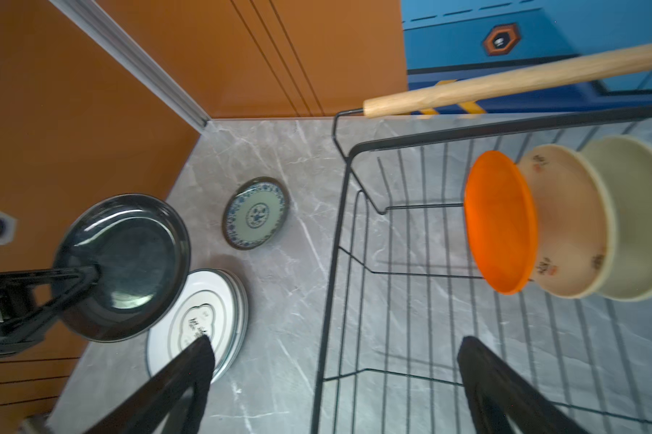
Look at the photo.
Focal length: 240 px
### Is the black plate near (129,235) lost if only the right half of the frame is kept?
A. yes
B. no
A

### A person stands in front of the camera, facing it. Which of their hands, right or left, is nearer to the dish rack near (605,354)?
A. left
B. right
A

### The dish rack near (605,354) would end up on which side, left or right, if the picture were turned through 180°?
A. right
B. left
B

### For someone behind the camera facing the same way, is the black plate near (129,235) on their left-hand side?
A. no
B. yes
B

